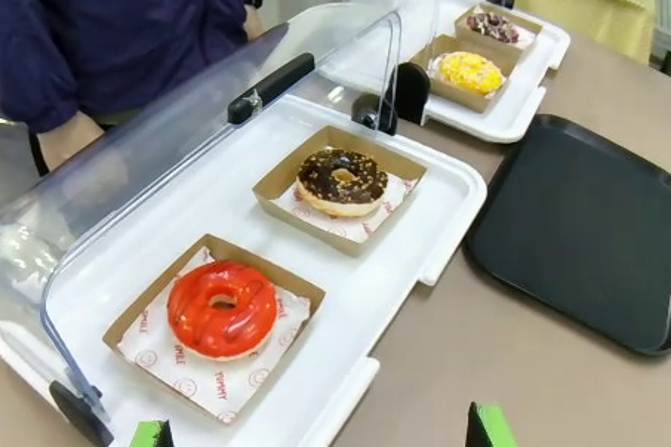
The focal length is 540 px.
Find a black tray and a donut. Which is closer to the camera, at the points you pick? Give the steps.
Black tray: at (581, 225), depth ≈ 55.3 cm
Donut: at (222, 304), depth ≈ 46.4 cm
Comparison: 46.4 < 55.3
Closer: donut
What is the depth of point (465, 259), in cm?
51.9
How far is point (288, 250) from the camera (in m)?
0.520
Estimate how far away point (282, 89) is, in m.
0.360
